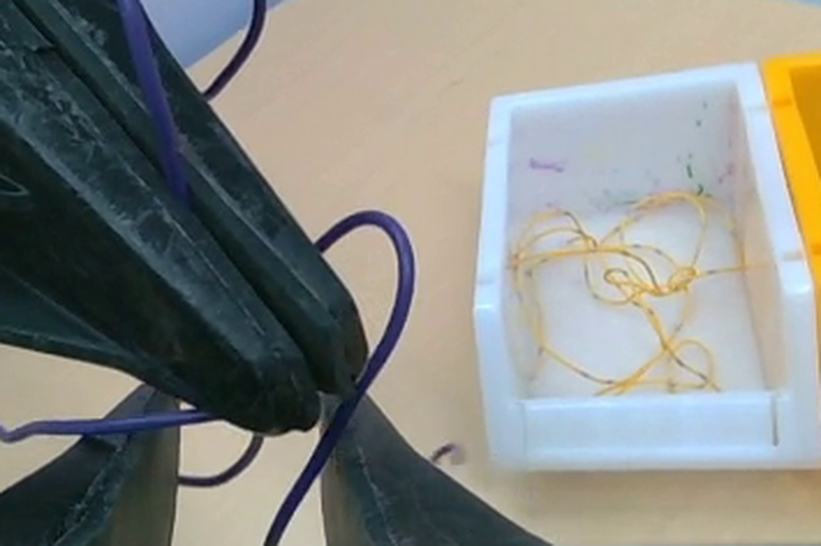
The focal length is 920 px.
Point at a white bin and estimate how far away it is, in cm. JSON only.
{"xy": [581, 149], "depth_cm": 44.7}
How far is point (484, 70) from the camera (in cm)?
60.3
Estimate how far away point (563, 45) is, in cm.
59.5
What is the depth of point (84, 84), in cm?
10.2
